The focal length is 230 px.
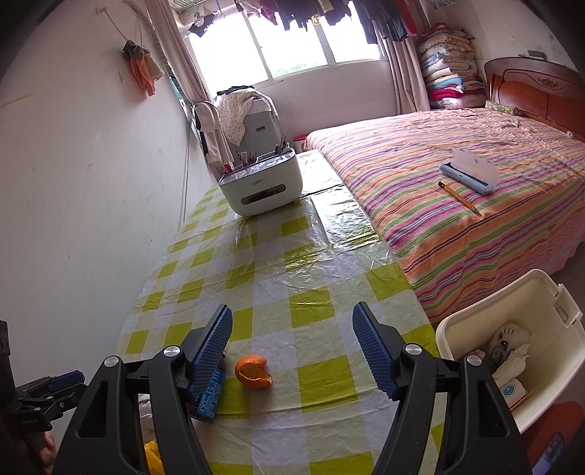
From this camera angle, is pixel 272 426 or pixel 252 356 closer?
pixel 272 426

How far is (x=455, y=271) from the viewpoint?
0.309 m

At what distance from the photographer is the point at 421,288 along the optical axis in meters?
0.301

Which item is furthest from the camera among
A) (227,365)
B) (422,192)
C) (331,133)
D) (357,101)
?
(357,101)

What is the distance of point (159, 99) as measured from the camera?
100.9 cm

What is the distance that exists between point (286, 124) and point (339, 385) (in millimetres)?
2755

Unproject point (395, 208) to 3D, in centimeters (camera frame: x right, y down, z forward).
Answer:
(20.9, -8.1, 41.9)

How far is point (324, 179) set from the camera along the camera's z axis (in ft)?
2.096

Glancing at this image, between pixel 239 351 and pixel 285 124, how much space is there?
8.836 feet

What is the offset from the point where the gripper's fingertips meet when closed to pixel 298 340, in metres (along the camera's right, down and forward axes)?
(0.006, 0.074, 0.128)

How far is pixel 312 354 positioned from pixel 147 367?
0.202 m

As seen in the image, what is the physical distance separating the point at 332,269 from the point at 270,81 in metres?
2.656

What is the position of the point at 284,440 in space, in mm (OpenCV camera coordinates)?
(-8, 187, 161)

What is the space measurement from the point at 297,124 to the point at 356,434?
2.822m

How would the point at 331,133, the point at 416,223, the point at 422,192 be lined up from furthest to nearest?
the point at 331,133
the point at 422,192
the point at 416,223

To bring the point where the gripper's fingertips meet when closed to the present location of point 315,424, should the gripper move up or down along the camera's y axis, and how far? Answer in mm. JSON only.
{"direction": "down", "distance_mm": 133}

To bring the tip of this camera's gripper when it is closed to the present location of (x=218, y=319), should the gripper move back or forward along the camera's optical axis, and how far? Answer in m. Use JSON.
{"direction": "back", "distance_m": 0.026}

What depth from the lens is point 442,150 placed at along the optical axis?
22.10 inches

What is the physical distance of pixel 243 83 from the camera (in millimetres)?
2064

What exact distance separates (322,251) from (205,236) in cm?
36.5

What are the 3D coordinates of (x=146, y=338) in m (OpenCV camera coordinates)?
(-0.274, 0.169, 0.332)

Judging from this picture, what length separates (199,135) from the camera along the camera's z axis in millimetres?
1491

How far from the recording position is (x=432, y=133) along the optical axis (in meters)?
0.750

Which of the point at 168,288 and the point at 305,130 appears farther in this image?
the point at 305,130

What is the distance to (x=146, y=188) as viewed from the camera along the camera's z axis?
847mm

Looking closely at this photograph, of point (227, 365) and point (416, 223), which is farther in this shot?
point (416, 223)

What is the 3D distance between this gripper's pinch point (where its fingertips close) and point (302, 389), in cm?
13.5
